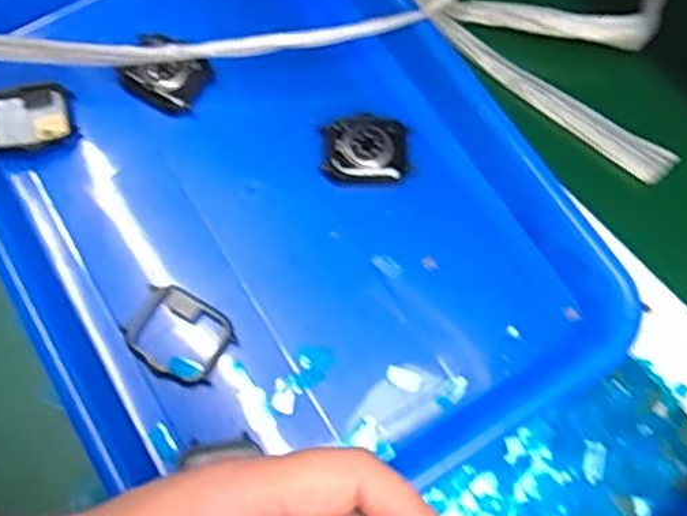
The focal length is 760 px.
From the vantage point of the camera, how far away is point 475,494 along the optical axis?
35.5 cm

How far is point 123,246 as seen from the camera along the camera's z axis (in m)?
0.38

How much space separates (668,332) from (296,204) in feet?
0.64

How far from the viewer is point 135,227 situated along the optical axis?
379 millimetres

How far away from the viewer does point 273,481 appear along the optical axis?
0.23m

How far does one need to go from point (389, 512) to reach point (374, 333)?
5.69 inches

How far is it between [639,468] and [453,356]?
0.10m

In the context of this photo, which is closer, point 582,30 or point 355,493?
point 355,493

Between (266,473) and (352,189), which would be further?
(352,189)

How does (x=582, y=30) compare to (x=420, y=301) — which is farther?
(x=582, y=30)

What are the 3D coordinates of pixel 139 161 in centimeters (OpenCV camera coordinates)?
(-10.6, -5.0, 38.9)

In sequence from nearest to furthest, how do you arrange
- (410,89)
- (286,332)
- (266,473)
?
(266,473) → (286,332) → (410,89)

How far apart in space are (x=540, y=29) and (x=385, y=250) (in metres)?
0.16

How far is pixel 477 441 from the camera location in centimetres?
34.0

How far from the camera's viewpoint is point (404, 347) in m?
0.37

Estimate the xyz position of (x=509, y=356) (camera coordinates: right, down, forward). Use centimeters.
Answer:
(7.9, 4.7, 37.3)

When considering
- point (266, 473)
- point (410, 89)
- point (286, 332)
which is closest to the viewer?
point (266, 473)

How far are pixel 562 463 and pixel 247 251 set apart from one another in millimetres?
179

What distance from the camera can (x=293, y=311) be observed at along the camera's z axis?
1.226 ft

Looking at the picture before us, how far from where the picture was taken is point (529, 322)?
14.90 inches

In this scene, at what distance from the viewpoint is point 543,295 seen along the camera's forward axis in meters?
0.38

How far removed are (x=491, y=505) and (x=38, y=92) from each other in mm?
303

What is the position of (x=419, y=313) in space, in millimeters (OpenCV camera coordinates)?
(37, 27, 379)
